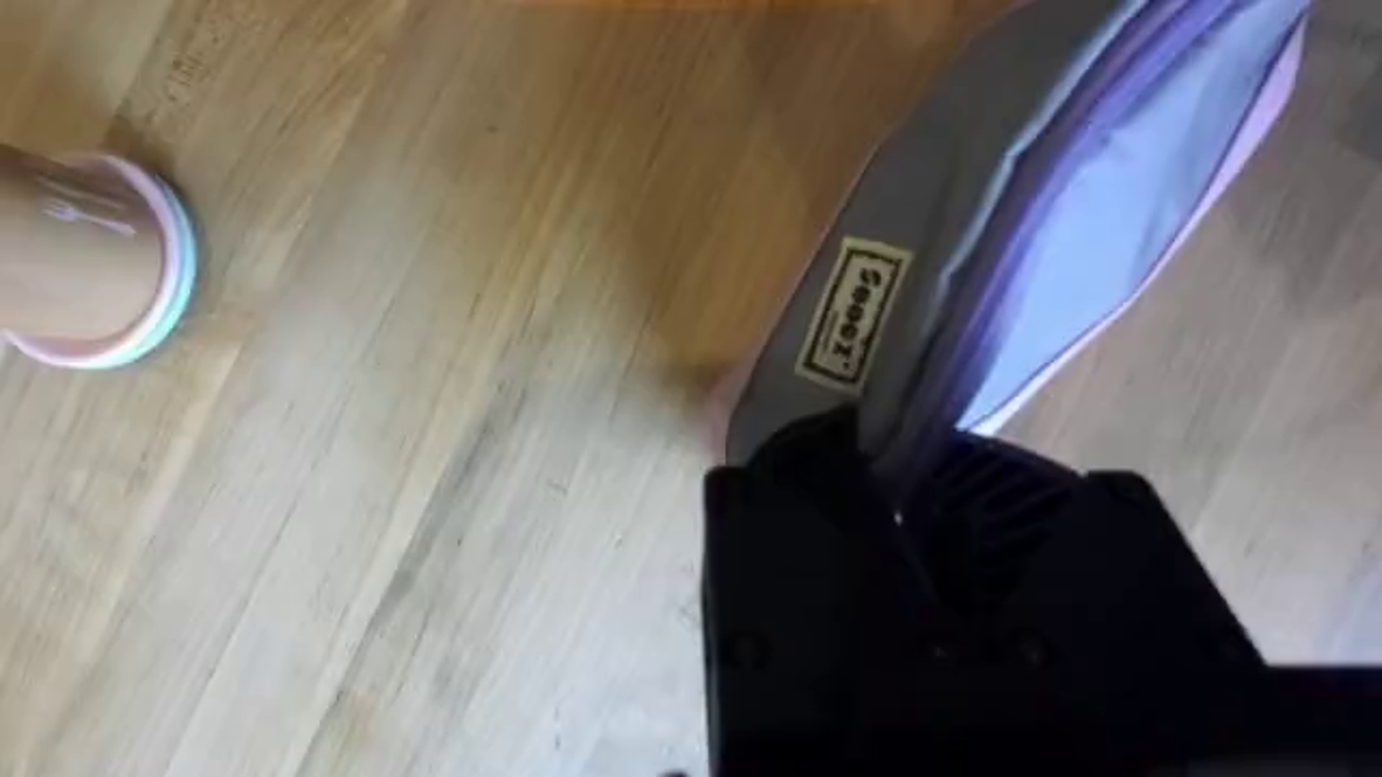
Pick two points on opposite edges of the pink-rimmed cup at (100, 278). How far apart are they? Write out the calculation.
Actual size: about 7.7 cm
Edge pixels: (100, 154), (100, 367)
Apparent size = 367 - 154 = 213 px
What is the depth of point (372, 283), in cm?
28.8
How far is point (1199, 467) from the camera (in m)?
0.246
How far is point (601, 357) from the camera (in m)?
0.274
